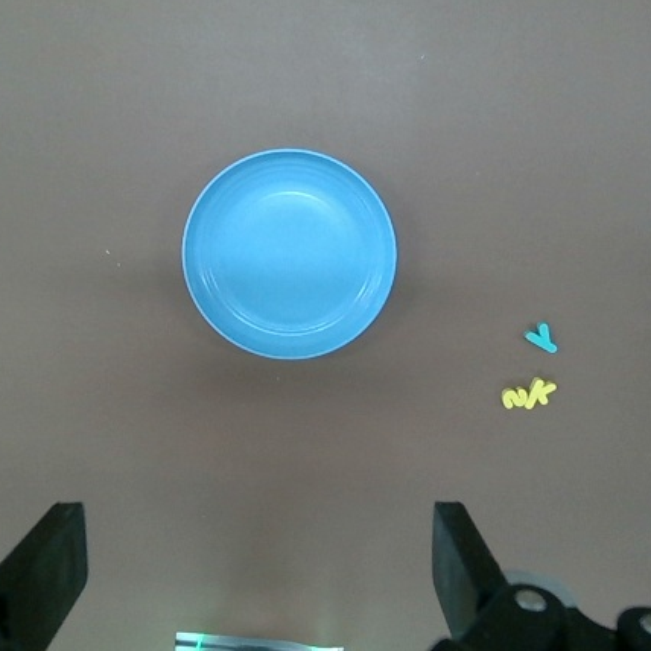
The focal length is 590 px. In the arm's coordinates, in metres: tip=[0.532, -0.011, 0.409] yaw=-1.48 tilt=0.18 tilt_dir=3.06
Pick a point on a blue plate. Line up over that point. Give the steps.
Blue plate: at (288, 251)
Spot straight below the gripper: (300, 244)
Offset right in the picture ≈ -0.012 m
Offset up in the picture ≈ -0.007 m
Picture right, in the arm's axes = (cos(yaw), sin(yaw)) = (cos(-1.48), sin(-1.48)) = (0.091, -0.996)
Picture up, in the arm's axes = (-sin(yaw), cos(yaw)) = (0.996, 0.091)
Move = offset right × picture right + offset up × picture up = -0.012 × (0.091, -0.996) + (-0.007) × (0.996, 0.091) = (-0.008, 0.011) m
New position = tip + move = (0.532, -0.011) + (-0.008, 0.011) = (0.524, 0.000) m
Distance to move = √((-0.008)² + 0.011²) = 0.014 m
Lined up before moving (within 0.02 m)? 0.014 < 0.02, so yes
